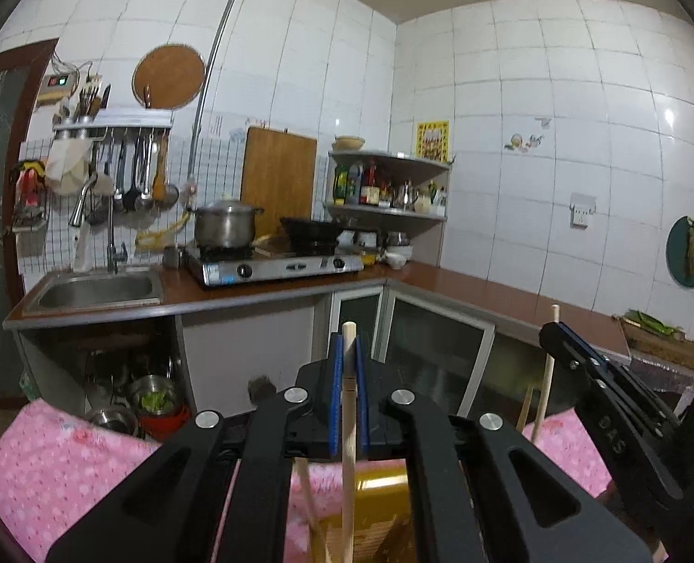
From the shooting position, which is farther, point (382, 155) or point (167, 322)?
point (382, 155)

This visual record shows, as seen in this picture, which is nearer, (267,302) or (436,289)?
(267,302)

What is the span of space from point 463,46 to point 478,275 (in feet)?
5.164

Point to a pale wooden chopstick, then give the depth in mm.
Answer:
(348, 476), 101 mm

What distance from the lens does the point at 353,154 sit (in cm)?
153.9

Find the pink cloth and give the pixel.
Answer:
(59,476)

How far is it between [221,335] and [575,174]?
5.787 ft

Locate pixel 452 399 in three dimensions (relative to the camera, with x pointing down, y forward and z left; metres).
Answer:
(0.523, 1.115, -0.462)

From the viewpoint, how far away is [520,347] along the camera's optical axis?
2.942 feet

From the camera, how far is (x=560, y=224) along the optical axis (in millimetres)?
1143

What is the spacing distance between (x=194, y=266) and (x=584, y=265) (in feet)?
5.772

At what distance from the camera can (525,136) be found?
119.3 centimetres

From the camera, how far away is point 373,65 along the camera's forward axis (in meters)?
1.635

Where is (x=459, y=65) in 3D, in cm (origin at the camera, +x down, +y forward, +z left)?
(-142.9, 137.0, -75.3)

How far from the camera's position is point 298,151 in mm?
1453

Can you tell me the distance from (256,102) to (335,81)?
58.9cm

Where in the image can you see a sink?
(95, 291)

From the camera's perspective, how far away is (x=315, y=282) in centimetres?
109.7

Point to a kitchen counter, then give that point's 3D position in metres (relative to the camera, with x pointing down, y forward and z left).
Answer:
(487, 295), at (0.066, 1.168, -0.630)

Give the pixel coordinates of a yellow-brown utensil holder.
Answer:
(379, 520)

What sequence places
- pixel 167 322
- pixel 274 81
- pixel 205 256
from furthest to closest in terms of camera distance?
pixel 274 81 > pixel 205 256 > pixel 167 322

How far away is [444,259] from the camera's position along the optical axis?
170.9 cm
